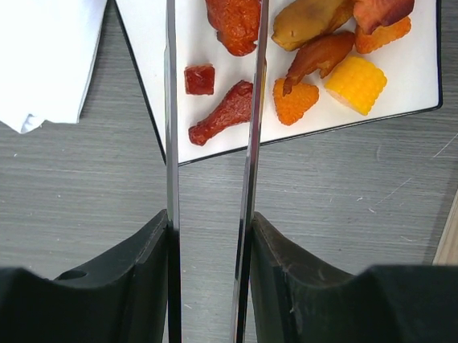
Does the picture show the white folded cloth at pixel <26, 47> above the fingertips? Yes.
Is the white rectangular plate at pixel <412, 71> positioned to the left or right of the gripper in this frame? Right.
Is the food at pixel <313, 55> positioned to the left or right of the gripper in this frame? Right.
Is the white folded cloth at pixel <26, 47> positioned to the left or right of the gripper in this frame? Left.
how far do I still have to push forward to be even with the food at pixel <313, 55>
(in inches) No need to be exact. 5 inches.
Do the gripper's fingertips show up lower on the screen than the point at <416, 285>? No.
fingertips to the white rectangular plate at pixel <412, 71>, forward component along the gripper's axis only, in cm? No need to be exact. 12 centimetres.
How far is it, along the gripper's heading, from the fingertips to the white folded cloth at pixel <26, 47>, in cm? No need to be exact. 15 centimetres.
